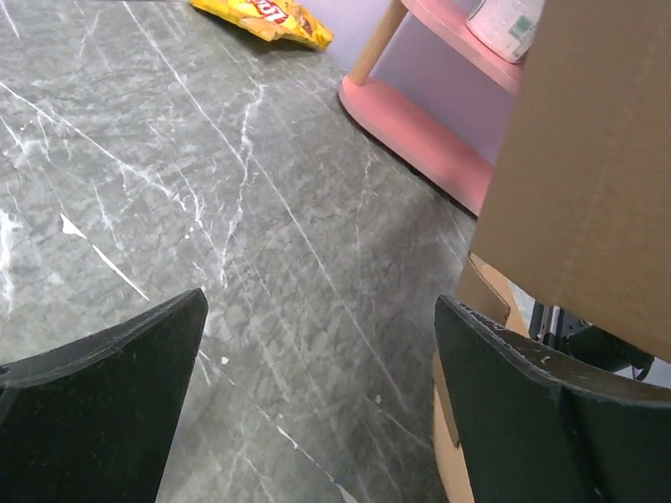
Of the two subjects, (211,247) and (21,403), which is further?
(211,247)

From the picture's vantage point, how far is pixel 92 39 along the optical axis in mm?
470

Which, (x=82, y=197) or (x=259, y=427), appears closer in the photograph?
(x=259, y=427)

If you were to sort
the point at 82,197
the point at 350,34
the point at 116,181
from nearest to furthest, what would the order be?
the point at 82,197, the point at 116,181, the point at 350,34

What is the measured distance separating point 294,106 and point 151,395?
0.555 metres

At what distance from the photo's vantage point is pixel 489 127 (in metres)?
0.743

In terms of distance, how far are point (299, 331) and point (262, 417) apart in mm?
85

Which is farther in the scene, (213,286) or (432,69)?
(432,69)

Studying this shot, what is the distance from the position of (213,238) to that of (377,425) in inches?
8.87

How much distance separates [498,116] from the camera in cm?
72.7

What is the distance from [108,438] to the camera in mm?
88

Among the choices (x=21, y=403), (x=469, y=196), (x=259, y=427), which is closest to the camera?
(x=21, y=403)

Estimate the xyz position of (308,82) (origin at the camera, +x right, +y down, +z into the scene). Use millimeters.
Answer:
(-41, -281, 669)

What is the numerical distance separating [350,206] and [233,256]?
188 mm

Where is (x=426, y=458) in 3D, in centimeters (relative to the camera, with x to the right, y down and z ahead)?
(8.1, 17.9, 35.8)

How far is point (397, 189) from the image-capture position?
0.605 m

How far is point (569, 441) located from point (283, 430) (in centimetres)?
27.9

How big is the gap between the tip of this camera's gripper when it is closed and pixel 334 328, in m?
0.250

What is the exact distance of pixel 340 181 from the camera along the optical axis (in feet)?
1.781

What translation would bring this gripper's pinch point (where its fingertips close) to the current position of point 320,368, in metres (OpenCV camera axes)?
(-0.006, 0.082, 0.211)

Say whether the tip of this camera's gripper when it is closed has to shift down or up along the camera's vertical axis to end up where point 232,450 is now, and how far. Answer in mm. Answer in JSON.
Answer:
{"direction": "down", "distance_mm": 119}

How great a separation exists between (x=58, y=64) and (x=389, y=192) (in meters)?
0.416

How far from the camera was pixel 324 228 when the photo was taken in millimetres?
472

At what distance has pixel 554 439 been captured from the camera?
69 millimetres

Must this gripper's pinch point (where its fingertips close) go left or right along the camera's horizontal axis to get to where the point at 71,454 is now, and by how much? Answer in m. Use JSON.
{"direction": "left", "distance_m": 0.043}

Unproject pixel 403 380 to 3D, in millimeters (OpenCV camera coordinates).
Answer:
(67, 123, 396)

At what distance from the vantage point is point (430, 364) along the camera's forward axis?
1.403ft
